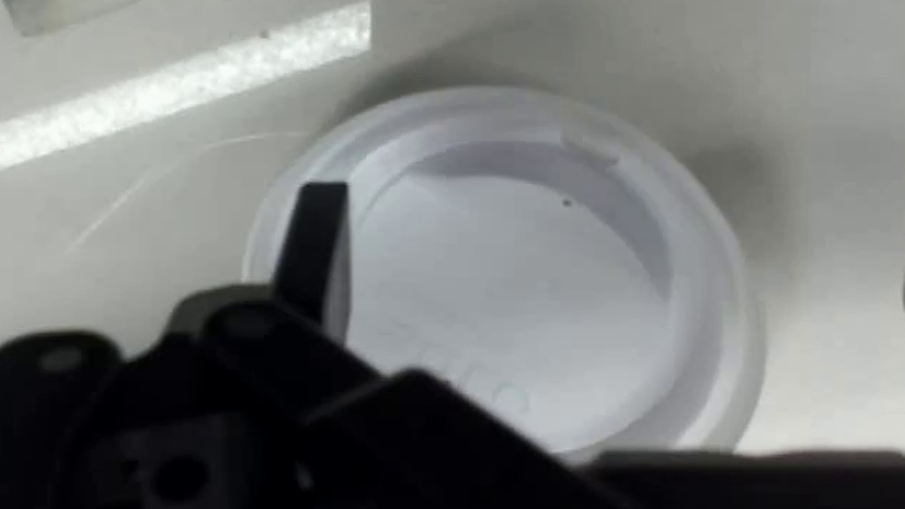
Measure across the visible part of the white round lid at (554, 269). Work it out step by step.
True size: about 9.2 cm
Edges: (307, 150), (761, 369)
Size in the image = sqrt((761 - 307)^2 + (369 - 150)^2) = 504 px
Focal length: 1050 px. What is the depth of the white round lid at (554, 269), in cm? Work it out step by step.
Depth = focal length * true size / size in the image = 1050 * 9.2 / 504 = 19.2 cm
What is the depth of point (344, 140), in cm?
19.3
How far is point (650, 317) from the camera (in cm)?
19.7
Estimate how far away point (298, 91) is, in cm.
19.4
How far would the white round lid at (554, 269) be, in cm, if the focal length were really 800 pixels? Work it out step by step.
Depth = focal length * true size / size in the image = 800 * 9.2 / 504 = 14.6 cm
